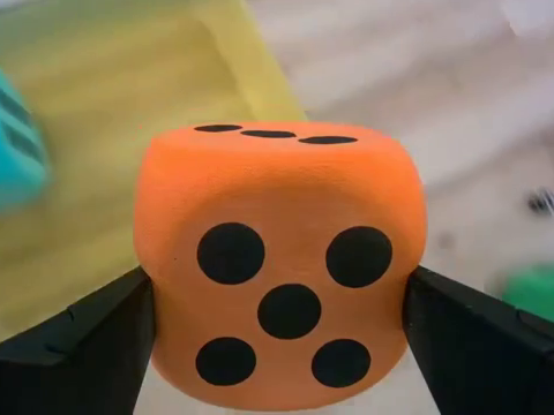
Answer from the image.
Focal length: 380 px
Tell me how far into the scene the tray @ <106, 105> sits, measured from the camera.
About 10.8 inches
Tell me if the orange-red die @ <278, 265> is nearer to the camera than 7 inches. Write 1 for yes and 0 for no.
1
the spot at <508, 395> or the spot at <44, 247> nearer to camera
The spot at <508, 395>
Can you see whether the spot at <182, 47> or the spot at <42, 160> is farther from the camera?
The spot at <182, 47>
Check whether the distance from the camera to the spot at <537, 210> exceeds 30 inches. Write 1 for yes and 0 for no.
0
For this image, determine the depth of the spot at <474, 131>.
About 13.7 inches
